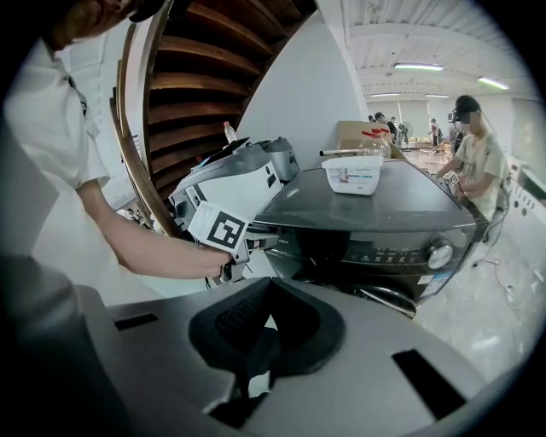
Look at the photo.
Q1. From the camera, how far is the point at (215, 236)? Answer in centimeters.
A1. 18.9

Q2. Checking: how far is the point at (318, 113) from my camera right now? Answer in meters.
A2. 1.162

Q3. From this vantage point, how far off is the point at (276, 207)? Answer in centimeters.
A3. 42.3

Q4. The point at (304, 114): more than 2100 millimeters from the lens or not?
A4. no

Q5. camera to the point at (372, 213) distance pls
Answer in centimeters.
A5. 24.9

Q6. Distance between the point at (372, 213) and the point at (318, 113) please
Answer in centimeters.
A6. 147.7

